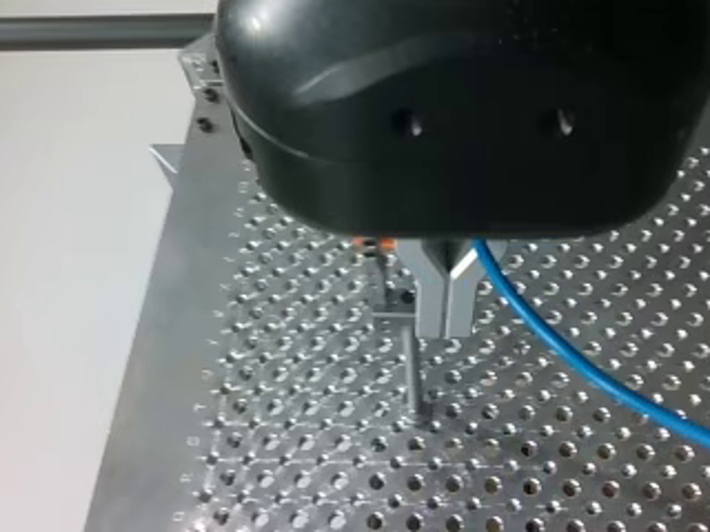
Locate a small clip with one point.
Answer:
(393,304)

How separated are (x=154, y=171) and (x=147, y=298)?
0.138 metres

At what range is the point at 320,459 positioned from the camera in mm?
364

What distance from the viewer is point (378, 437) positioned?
1.203 ft

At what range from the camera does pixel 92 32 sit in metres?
0.629

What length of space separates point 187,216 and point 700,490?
1.146 feet

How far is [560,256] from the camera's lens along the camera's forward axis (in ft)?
1.362

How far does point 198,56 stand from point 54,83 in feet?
0.435

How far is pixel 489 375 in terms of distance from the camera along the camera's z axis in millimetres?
381

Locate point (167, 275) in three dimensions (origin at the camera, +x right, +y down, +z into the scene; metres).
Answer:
(-0.119, 0.007, 0.438)

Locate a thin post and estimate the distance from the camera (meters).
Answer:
(413, 371), 0.321 meters

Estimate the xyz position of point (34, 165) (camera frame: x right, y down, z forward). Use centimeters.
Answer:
(-25.1, -7.9, 55.0)

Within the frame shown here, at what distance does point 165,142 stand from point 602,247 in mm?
344

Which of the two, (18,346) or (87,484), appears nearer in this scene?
(87,484)

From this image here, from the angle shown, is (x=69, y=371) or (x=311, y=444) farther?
(x=69, y=371)

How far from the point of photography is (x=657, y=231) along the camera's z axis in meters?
0.417

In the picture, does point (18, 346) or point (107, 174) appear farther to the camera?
point (107, 174)

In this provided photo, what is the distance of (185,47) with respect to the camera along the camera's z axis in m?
0.625

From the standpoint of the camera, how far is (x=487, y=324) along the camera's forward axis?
15.55 inches
